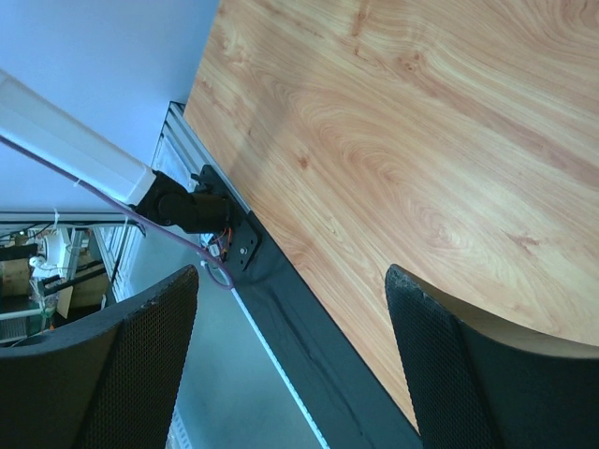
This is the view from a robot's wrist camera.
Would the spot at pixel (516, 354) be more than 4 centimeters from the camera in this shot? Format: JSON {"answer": true}
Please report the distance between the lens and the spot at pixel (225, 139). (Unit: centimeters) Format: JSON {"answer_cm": 59.3}
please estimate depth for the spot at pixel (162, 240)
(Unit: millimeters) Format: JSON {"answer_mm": 774}
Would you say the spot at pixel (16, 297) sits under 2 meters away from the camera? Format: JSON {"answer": false}
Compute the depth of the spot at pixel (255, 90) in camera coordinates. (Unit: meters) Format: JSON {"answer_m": 0.531}
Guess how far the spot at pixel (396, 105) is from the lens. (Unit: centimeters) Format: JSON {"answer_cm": 36.0}
